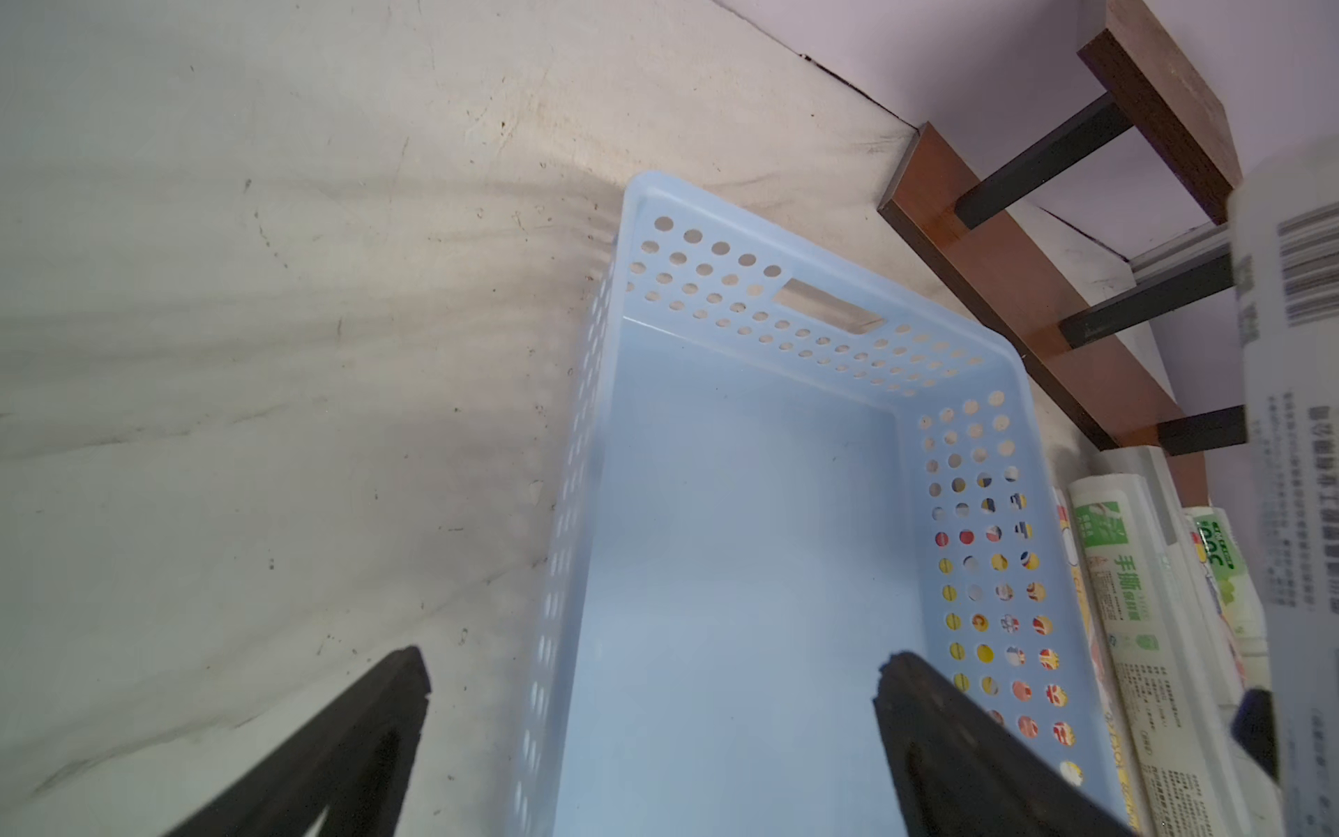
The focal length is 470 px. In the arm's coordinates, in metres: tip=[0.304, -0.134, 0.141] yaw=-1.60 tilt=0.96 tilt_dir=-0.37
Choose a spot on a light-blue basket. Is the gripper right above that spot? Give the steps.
Light-blue basket: at (806, 518)
Where the gripper would land: (532, 655)
Gap right in the image ≈ 0.153 m
Gap up in the image ≈ 0.066 m
Image right, in the arm's axes = (cos(yaw), sin(yaw)) = (cos(-1.60), sin(-1.60)) = (-0.029, -1.000)
Image up, in the arm's axes = (-sin(yaw), cos(yaw)) = (1.000, -0.029)
Move = gap right × image right + gap up × image up = 0.153 × (-0.029, -1.000) + 0.066 × (1.000, -0.029) = (0.062, -0.155) m
New position = tip + move = (0.304, -0.134) + (0.062, -0.155) = (0.366, -0.289) m
Distance to move = √(0.062² + (-0.155)²) = 0.167 m
Lined up (within 0.02 m)? 0.167 ≥ 0.02, so no
